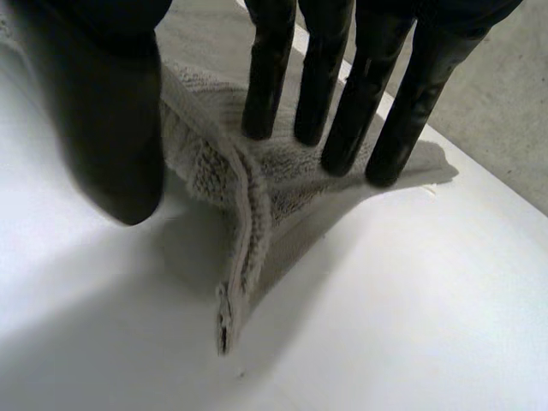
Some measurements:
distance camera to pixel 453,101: 54 cm
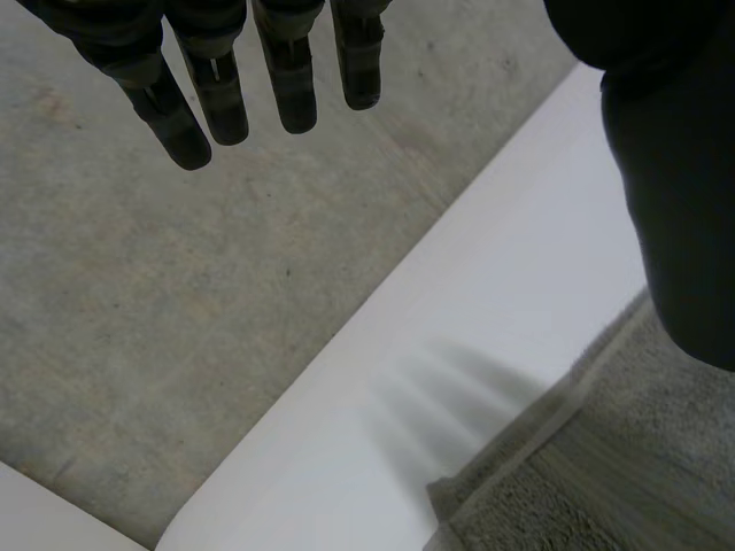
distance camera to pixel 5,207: 47 cm
